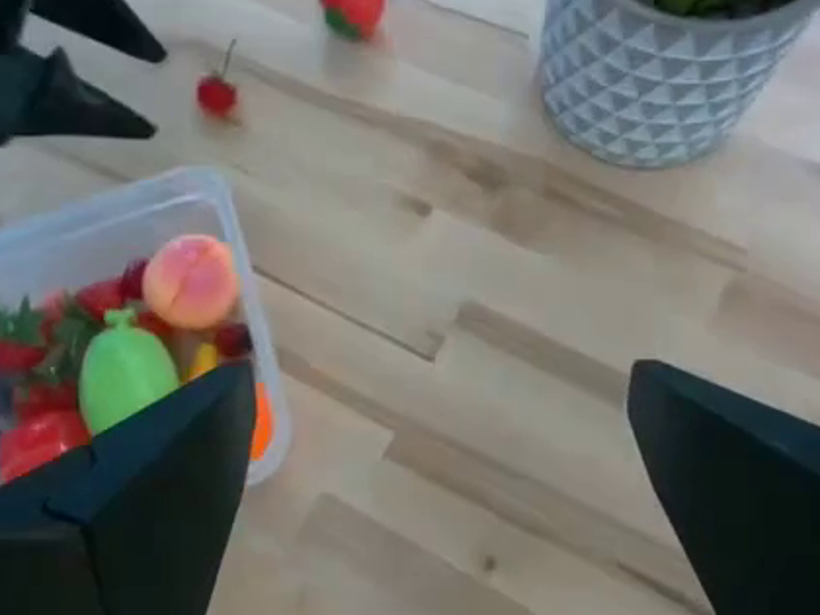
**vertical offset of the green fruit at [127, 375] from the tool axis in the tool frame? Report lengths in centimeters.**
Down: 9.6 cm

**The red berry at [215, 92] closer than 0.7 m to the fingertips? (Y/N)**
Y

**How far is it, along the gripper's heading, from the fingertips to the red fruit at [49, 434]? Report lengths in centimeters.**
~16.6 cm

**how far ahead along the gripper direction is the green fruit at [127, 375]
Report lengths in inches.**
~6.9 in

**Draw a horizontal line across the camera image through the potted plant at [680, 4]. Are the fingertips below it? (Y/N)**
Y

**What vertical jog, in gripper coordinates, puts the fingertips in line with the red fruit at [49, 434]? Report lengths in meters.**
Down: 0.124 m

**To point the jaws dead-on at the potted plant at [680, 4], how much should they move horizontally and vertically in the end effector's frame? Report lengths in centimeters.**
Right: 11.9 cm, up: 7.3 cm

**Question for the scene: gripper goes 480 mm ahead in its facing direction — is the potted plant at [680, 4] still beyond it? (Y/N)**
N

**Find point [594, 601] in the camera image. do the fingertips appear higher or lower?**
Higher

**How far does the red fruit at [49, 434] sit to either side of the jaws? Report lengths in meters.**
Left: 0.183 m

